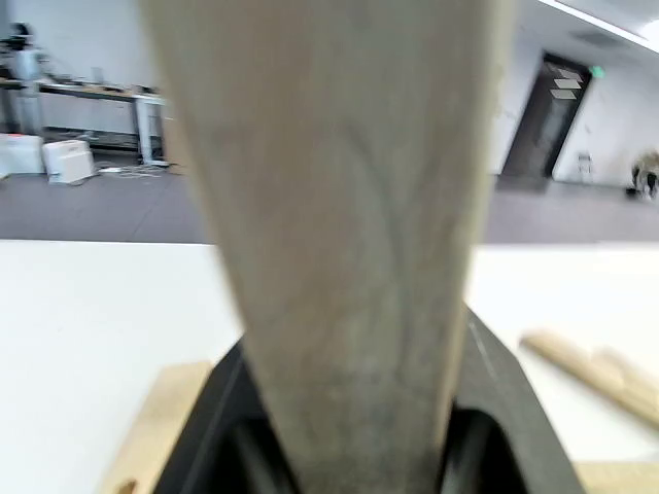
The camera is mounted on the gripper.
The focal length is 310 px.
Determine whether the spot at pixel column 118, row 461 or the spot at pixel column 211, row 106 is closer to the camera. Answer in a sentence.

The nearer to the camera, of the spot at pixel column 118, row 461 and the spot at pixel column 211, row 106, is the spot at pixel column 211, row 106.

Let me know the depth of the spot at pixel column 202, row 54. Answer in a sentence.

The scene depth at the spot at pixel column 202, row 54 is 3.6 cm.

How much distance separates the camera from the spot at pixel column 199, row 415? Answer in a sentence.

The spot at pixel column 199, row 415 appears at a camera distance of 5.5 cm.

Depth to the spot at pixel column 207, row 141, please. Answer in a sentence.

The camera sees the spot at pixel column 207, row 141 at a depth of 4.0 cm.

The spot at pixel column 376, row 107 — depth? Answer in a sentence.

The depth of the spot at pixel column 376, row 107 is 3.9 cm.

distance from camera to the spot at pixel column 289, row 332? Answer in a sentence.

The depth of the spot at pixel column 289, row 332 is 5.2 cm.

